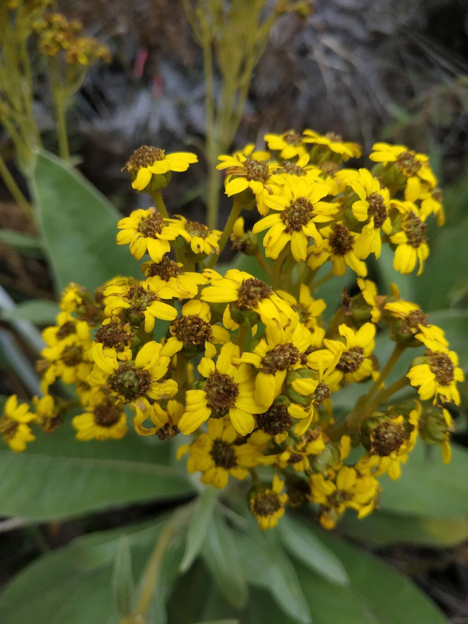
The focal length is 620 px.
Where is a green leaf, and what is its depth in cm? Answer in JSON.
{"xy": [76, 226], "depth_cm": 22.6}
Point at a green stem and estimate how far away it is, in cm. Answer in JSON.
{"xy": [226, 231], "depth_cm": 14.5}
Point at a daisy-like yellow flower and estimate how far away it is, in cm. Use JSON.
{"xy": [222, 394], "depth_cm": 12.6}
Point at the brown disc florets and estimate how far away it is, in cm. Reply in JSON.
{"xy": [221, 394], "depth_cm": 12.6}
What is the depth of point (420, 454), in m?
0.244
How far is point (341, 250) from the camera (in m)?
0.145
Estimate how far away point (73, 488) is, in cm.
22.2
